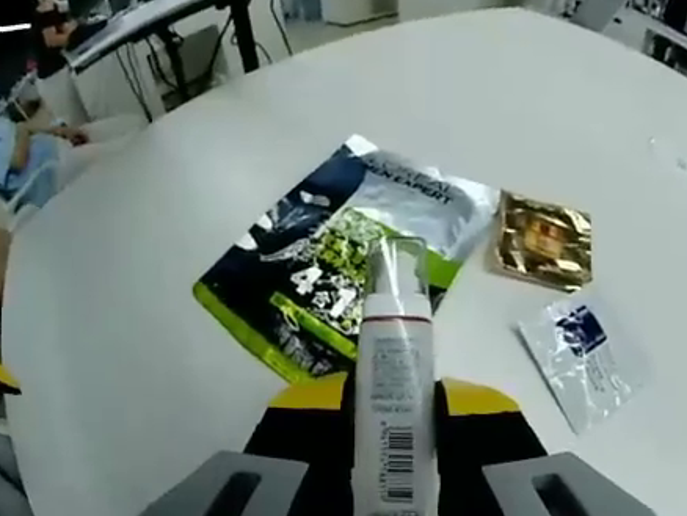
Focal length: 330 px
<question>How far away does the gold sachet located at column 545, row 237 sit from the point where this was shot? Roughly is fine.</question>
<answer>Its depth is about 17 cm.</answer>
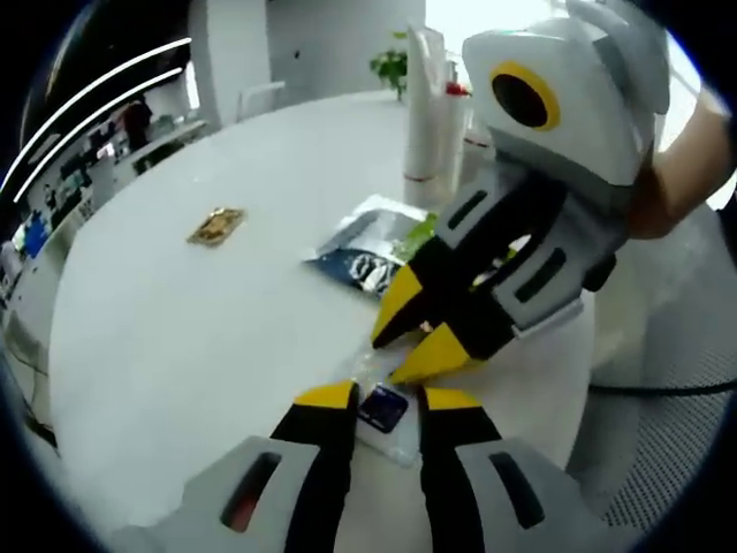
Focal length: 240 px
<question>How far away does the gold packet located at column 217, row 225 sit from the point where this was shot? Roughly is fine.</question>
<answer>Its depth is about 24 cm.</answer>
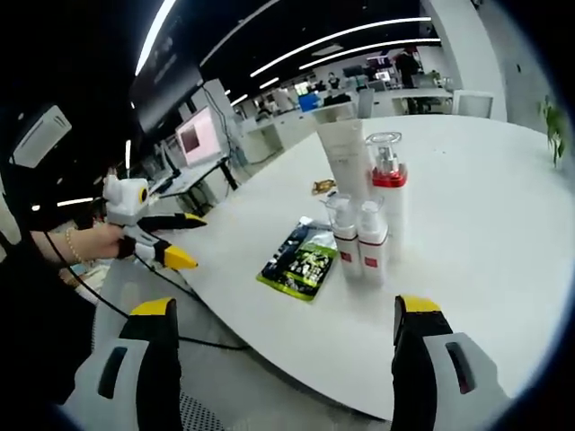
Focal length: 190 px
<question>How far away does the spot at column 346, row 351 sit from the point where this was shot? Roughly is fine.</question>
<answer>Its depth is about 16 cm.</answer>
